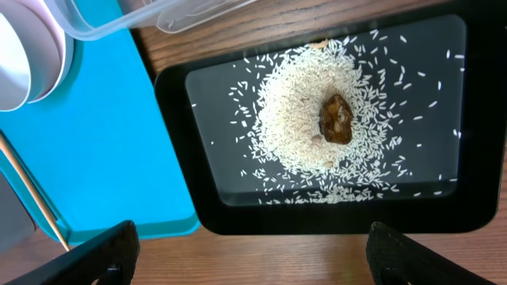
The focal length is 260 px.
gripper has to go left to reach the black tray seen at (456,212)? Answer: no
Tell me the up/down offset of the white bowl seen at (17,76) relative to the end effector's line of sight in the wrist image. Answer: up by 1.6 centimeters
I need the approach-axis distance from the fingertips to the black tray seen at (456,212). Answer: 11.8 centimeters
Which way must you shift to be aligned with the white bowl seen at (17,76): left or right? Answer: left
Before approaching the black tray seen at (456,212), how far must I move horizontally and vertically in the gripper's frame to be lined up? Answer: right by 19.0 centimeters and down by 8.7 centimeters
